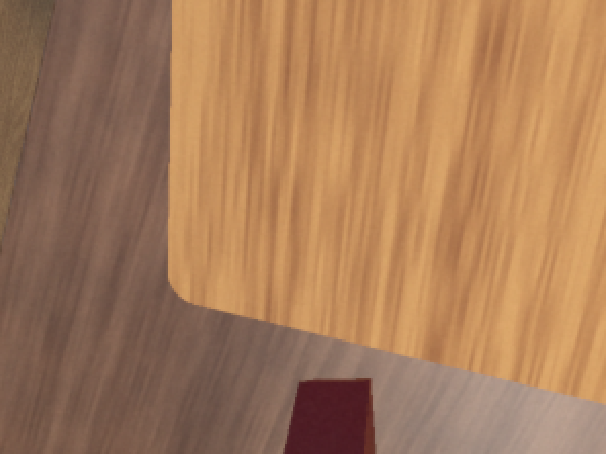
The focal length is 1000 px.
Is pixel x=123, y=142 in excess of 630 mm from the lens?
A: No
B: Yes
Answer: A: No
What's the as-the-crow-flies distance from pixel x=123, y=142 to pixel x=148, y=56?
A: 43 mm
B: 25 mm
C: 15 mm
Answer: A: 43 mm
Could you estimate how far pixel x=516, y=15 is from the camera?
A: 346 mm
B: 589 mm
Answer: A: 346 mm
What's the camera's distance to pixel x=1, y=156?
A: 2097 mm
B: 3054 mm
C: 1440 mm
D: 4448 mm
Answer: C: 1440 mm
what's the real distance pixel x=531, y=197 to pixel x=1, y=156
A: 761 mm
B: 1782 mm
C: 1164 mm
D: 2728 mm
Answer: C: 1164 mm
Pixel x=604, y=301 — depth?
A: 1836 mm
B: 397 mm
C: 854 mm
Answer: B: 397 mm
